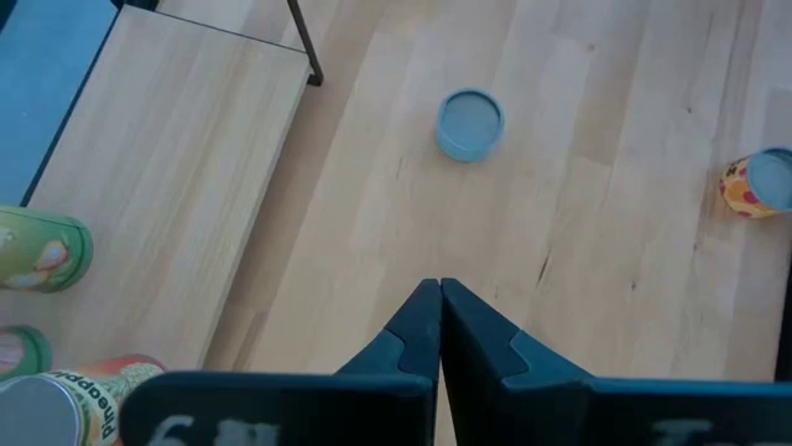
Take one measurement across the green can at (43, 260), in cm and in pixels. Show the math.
Real span ≈ 6.1 cm
Edge pixels: (41, 290), (47, 213)
Span in the image = √((47 - 41)² + (290 - 213)²) = 77 px
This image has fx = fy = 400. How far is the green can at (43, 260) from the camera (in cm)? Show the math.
Distance from the camera = focal length · real span / span in the image = 400 · 6.1 / 77 = 31.7 cm
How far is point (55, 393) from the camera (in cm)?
23.4
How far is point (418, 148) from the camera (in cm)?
41.5
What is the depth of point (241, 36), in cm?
38.8
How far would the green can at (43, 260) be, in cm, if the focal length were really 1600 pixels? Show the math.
Distance from the camera = focal length · real span / span in the image = 1600 · 6.1 / 77 = 126.8 cm
